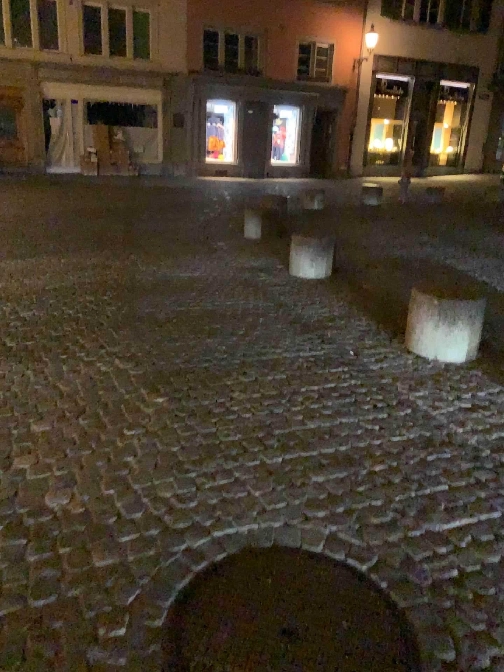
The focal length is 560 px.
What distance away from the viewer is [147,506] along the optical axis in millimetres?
2131

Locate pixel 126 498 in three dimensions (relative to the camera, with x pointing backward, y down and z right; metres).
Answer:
(-2.17, 0.66, -0.49)

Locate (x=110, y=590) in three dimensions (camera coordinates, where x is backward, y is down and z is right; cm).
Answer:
(-174, 82, -44)

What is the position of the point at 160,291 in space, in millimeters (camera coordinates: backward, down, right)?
(-4914, -330, -804)

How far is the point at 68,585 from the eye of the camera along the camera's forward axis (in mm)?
1746

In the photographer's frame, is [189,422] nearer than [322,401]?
Yes

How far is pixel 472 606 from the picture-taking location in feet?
5.80

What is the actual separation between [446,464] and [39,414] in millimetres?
1985

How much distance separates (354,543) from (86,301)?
3.19 m

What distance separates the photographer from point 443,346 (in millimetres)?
3744

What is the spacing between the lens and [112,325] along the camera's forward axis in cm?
403

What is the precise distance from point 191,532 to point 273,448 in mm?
682

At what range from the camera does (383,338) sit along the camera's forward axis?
13.5ft

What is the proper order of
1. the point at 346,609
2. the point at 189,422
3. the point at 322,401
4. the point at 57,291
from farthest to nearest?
the point at 57,291, the point at 322,401, the point at 189,422, the point at 346,609

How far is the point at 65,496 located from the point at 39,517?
0.45 ft

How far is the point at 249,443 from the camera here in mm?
2613

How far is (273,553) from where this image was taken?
1.94 meters

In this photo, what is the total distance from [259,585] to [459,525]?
85cm

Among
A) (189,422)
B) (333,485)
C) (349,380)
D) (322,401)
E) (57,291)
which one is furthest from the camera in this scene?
(57,291)

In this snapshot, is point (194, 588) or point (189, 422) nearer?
point (194, 588)

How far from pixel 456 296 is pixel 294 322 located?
121 centimetres

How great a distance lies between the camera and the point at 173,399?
2.99 metres

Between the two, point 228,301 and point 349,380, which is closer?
point 349,380
